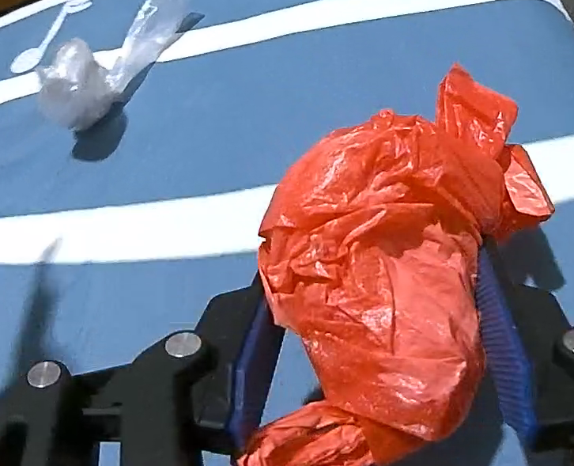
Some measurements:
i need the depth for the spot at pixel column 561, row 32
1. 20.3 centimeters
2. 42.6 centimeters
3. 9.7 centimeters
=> 1. 20.3 centimeters
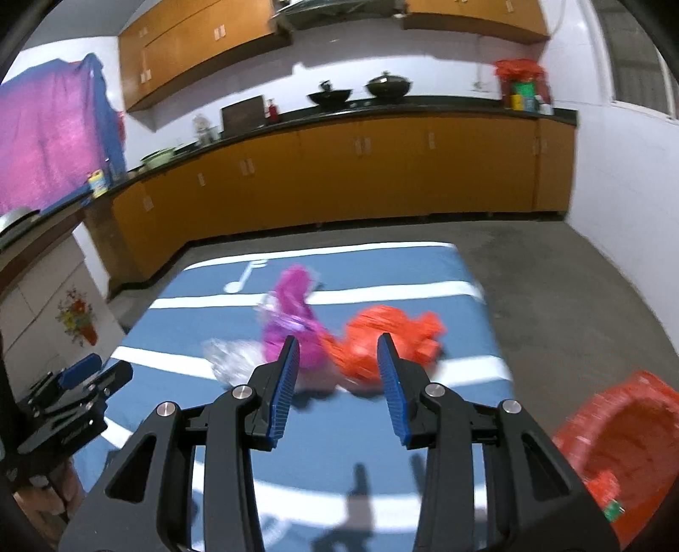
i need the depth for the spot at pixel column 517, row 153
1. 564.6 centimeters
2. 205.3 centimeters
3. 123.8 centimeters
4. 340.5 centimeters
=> 3. 123.8 centimeters
